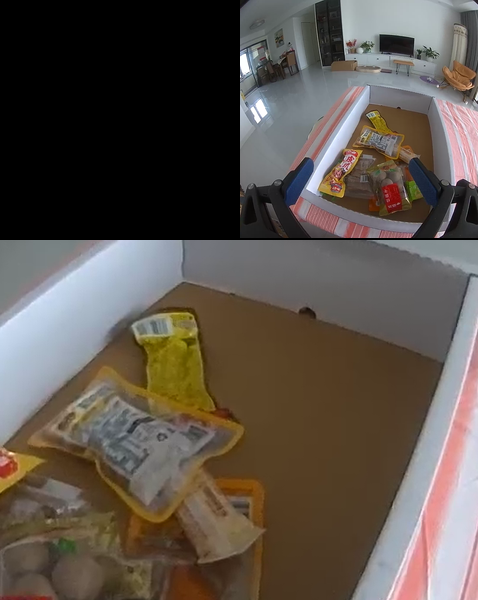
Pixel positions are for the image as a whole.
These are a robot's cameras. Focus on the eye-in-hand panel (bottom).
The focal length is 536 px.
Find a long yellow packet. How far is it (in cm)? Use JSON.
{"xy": [174, 353], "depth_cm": 43.8}
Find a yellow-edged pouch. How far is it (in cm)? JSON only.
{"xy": [140, 444], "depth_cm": 36.1}
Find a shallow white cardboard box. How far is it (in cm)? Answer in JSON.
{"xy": [27, 331], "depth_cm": 37.6}
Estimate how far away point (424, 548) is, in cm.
33.4
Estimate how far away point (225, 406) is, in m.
0.41
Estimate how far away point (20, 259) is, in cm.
177.1
